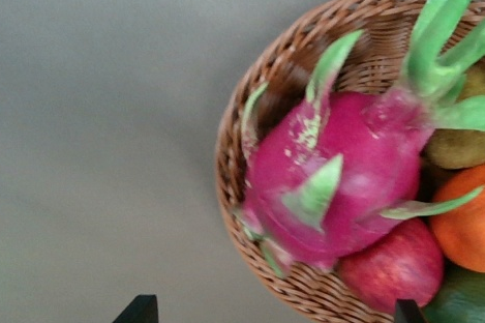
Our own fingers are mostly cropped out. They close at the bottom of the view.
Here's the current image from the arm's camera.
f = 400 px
My fingers vs the red apple: how far apart, left to right? Give it in centimeters. Reply in plain English.
I need to move sideways to line up with the red apple, and the move is 7.3 centimetres to the right.

Quick check: fingertips to the red apple, along the approach axis, how far? Give it in centimeters. Reply in plain English.
Moving straight along its axis, the tool tip reaches the level of the red apple after 9.2 centimetres.

